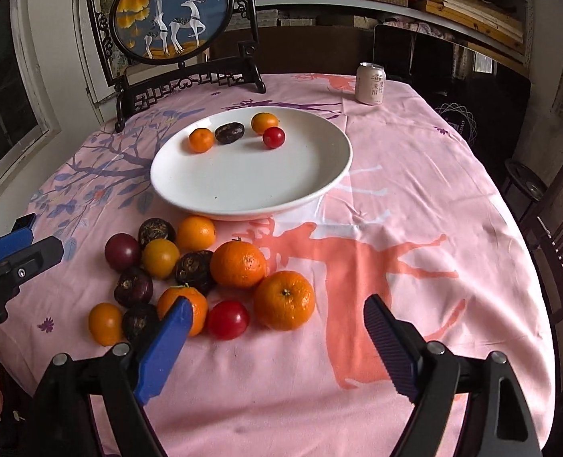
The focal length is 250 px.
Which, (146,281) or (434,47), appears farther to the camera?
(434,47)

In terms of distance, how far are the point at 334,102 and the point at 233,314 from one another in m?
0.47

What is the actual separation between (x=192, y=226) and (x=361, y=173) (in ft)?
0.69

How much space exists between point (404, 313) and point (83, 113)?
1704 millimetres

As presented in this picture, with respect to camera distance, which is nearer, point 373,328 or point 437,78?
point 373,328

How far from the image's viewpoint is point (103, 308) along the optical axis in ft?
0.53

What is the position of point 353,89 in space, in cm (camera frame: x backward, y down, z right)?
(-54.1, -35.7, 18.4)

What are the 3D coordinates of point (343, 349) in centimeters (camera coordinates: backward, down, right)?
(-16.5, 9.1, 4.7)

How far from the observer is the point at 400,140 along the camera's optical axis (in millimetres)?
352

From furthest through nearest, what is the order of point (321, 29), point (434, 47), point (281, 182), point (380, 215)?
1. point (434, 47)
2. point (321, 29)
3. point (281, 182)
4. point (380, 215)

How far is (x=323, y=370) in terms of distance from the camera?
0.16 metres

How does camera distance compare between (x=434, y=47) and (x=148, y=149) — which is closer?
(x=148, y=149)

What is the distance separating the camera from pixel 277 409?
13.6 cm

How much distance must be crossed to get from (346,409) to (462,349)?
10.9 centimetres

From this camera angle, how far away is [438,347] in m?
0.07

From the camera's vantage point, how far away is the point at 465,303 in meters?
0.17

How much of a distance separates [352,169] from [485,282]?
8.26 inches

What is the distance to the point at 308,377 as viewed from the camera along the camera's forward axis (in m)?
0.15

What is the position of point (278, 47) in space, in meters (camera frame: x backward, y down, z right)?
(-0.990, -0.909, -0.015)

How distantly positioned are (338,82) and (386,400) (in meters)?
0.69

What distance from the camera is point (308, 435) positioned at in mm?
119

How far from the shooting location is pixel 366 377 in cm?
14.8

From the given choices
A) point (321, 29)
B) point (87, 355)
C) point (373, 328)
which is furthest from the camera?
point (321, 29)
